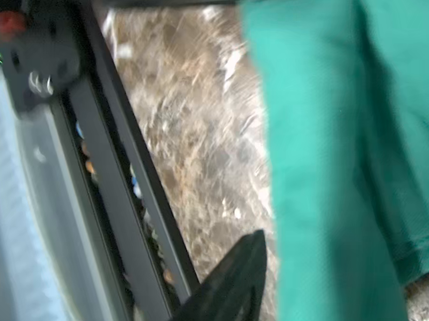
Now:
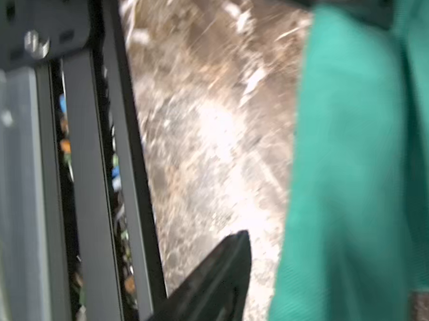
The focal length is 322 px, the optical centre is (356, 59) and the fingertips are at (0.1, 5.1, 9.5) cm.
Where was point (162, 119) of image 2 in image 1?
[160, 123]
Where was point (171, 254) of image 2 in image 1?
[195, 244]
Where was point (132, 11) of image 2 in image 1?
[113, 29]
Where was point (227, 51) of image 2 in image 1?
[202, 42]
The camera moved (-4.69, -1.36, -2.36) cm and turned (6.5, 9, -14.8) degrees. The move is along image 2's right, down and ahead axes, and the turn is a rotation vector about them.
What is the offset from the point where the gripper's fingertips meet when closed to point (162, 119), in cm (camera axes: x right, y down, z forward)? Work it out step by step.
Same point in image 1: (160, 123)
Lens distortion: small
Without the rotation = (160, 123) rotated by (-6.5, -9, 14.8) degrees = (60, 104)
Shift in x = 60 − 162 = -102 px
Pixels from centre = 60 − 356 = -296 px
Depth = (focal length × move right − pixels from centre × move ahead) ÷ shift = (322 × (-4.69) − (-296) × (-2.36)) ÷ (-102) = (-1510.18 − 698.56) ÷ (-102) = -2208.74 ÷ (-102) = 21.7 cm
Right of the camera ≈ -13.1 cm
Down from the camera ≈ 3.8 cm
From the fingertips = (right, down, depth) − fingertips = (-13.1, 3.8, 21.7) − (0.1, 5.1, 9.5) = (-13.2, -1.3, 12.2) cm
Would the fingertips close on that exact spot? no
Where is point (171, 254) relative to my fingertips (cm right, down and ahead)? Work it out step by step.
Same point in image 1: (195, 244)
Lens distortion: small
Without the rotation = (195, 244) rotated by (-6.5, -9, 14.8) degrees = (53, 256)
Shift in x = 53 − 171 = -118 px
Pixels from centre = 53 − 356 = -303 px
Depth = (focal length × move right − pixels from centre × move ahead) ÷ shift = (322 × (-4.69) − (-303) × (-2.36)) ÷ (-118) = (-1510.18 − 715.08) ÷ (-118) = -2225.26 ÷ (-118) = 18.9 cm
Right of the camera ≈ -11.0 cm
Down from the camera ≈ 10.8 cm
From the fingertips = (right, down, depth) − fingertips = (-11.0, 10.8, 18.9) − (0.1, 5.1, 9.5) = (-11.1, 5.7, 9.4) cm
Would the fingertips close on that exact spot? no
